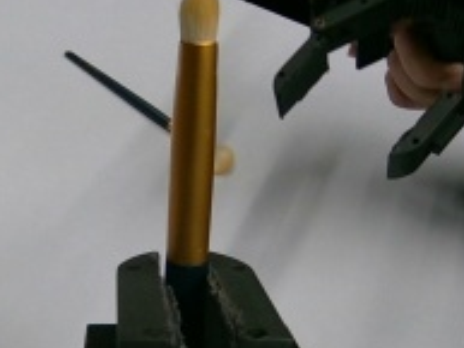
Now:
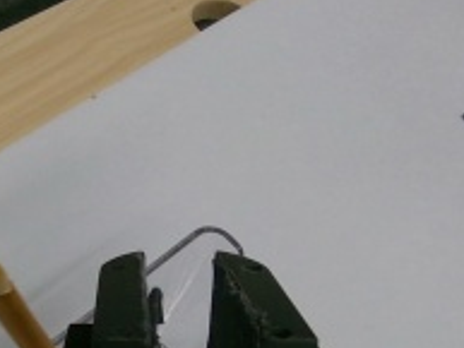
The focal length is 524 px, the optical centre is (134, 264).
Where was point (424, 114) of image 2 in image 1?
[29, 58]
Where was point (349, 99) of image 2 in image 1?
out of view
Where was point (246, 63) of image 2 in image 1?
out of view
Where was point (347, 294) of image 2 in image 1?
out of view
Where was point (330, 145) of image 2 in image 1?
out of view
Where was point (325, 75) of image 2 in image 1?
out of view
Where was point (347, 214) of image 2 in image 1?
out of view
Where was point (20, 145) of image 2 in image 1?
out of view
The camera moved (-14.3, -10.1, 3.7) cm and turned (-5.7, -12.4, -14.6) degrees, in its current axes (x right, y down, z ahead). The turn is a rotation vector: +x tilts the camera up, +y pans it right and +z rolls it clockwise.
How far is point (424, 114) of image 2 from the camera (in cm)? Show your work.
Same point in image 1: (29, 58)
Lens distortion: small
Corrected for the turn = (29, 58) rotated by (5.7, 12.4, 14.6) degrees = (204, -9)
Parallax in x = 204 - 424 = -220 px
Pixels from centre = 204 - 134 = 70 px
Depth = (focal length × move right - pixels from centre × move ahead) / parallax = (524 × (-14.3) - 70 × 3.7) / (-220) = (-7493.2 - 259) / (-220) = -7752.2 / (-220) = 35.2 cm
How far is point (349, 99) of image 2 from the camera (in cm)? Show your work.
Same point in image 1: out of view, so can't triangulate
Depth ≈ 34.4 cm
